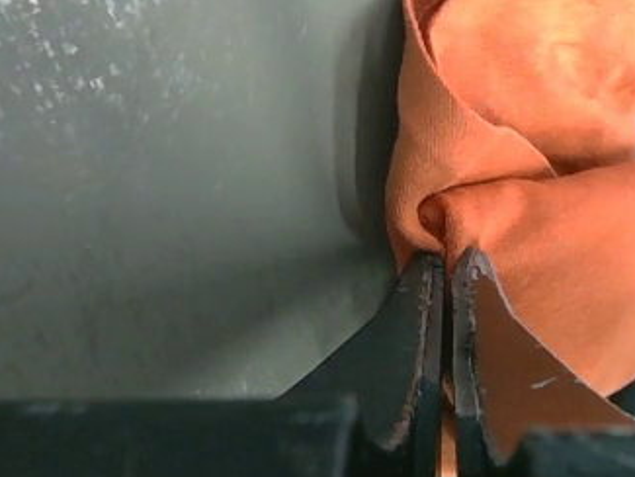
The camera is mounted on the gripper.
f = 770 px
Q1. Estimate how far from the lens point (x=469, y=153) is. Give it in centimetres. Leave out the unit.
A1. 13.4

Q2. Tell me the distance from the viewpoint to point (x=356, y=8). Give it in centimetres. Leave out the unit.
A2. 12.3

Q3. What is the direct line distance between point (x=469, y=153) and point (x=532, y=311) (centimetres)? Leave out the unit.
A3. 3.7

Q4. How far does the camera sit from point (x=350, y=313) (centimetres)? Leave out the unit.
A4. 14.9

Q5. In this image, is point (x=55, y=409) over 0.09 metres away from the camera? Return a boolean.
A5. false

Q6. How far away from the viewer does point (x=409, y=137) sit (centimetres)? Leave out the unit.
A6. 13.2

